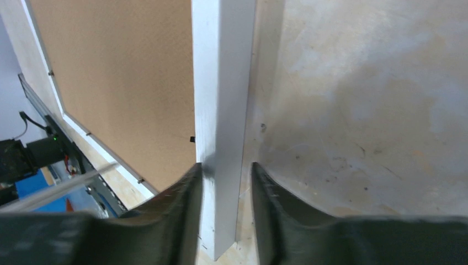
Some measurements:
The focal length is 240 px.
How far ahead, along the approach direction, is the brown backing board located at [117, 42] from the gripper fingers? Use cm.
9.3 centimeters

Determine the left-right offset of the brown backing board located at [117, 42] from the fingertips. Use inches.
Left by 3.4 inches

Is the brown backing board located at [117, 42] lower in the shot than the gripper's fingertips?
No

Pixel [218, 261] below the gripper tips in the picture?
Yes

